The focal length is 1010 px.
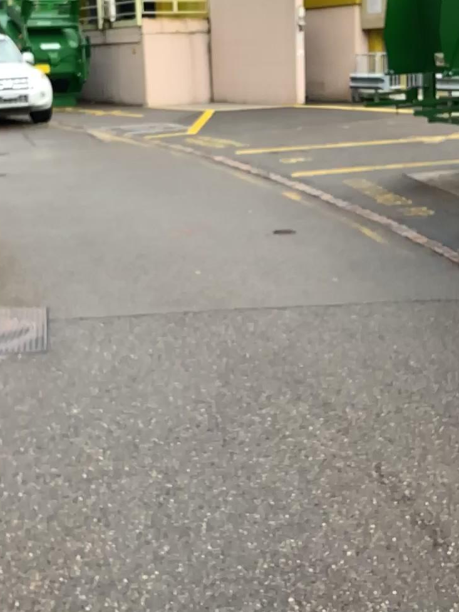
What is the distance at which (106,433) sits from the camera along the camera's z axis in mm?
3985

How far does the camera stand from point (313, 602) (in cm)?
284

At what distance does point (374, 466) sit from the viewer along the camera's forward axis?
12.1 ft

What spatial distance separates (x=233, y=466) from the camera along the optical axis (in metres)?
3.69

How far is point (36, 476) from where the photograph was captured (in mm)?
3637

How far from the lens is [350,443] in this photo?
3.89 meters

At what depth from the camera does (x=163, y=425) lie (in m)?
4.06
